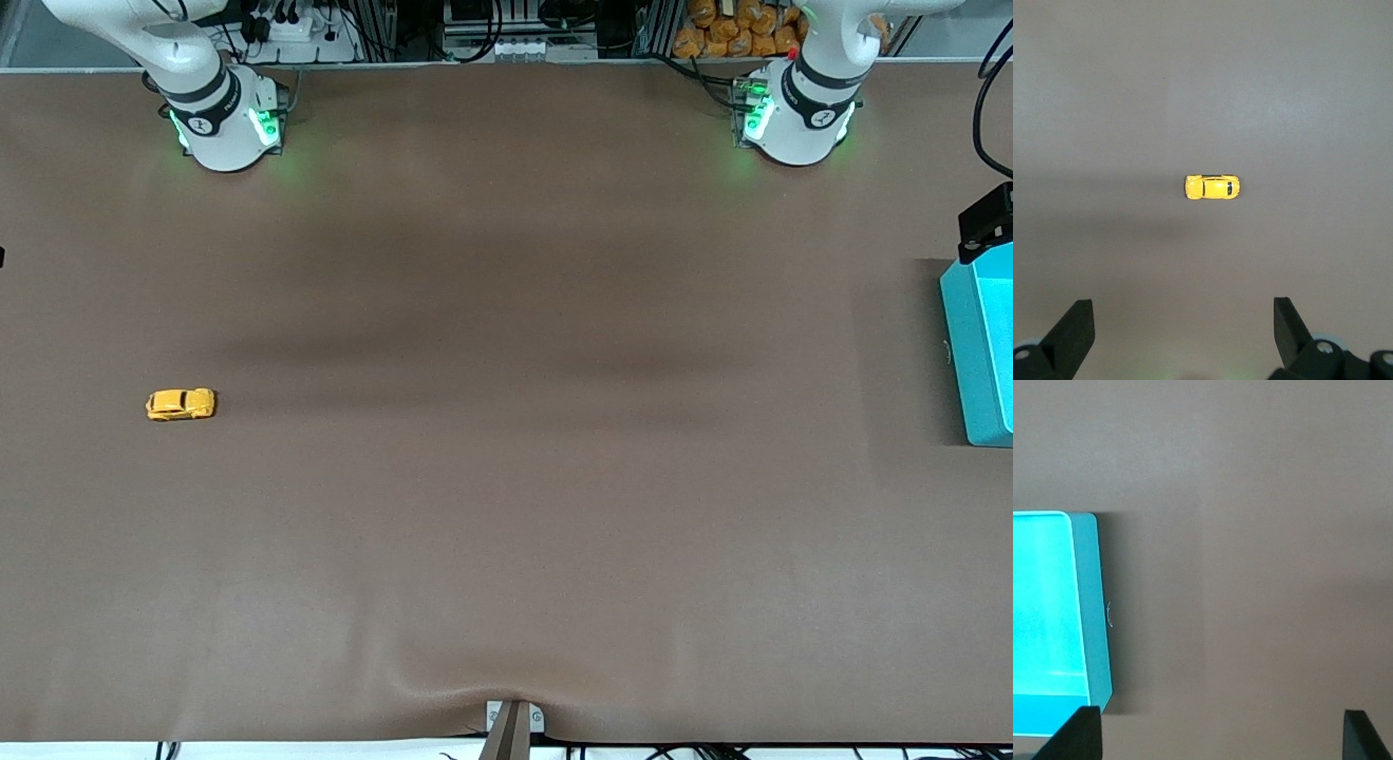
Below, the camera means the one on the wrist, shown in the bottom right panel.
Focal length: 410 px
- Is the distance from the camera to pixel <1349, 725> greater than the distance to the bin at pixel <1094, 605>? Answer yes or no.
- no
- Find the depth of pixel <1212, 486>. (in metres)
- approx. 0.601 metres
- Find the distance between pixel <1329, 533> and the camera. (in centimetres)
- approx. 58.8 centimetres
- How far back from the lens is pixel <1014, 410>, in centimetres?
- approx. 62.3 centimetres
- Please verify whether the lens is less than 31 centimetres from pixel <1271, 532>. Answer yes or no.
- no
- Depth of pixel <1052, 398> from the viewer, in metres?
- approx. 0.611 metres
